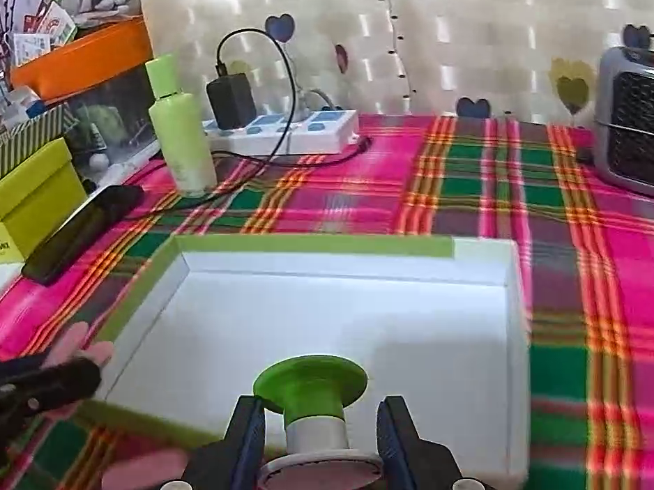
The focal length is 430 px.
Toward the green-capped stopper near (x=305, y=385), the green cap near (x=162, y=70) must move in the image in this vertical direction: down.
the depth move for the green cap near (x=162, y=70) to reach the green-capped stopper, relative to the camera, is closer
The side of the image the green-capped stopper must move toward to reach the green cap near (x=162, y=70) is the left.
